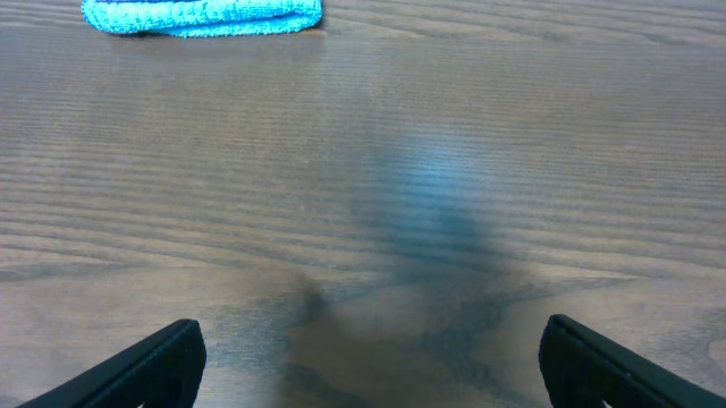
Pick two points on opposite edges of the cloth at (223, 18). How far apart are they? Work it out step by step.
Actual span ≈ 15.9 cm
Endpoints: (86, 18), (320, 18)
Span in the image = 320 - 86 = 234 px
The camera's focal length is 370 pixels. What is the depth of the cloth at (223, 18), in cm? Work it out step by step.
Depth = focal length * actual span / span in the image = 370 * 15.9 / 234 = 25.1 cm
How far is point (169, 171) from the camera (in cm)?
21.2
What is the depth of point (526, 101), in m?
0.240
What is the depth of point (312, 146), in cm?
22.1
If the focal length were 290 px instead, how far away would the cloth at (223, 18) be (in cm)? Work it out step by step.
Depth = focal length * actual span / span in the image = 290 * 15.9 / 234 = 19.7 cm
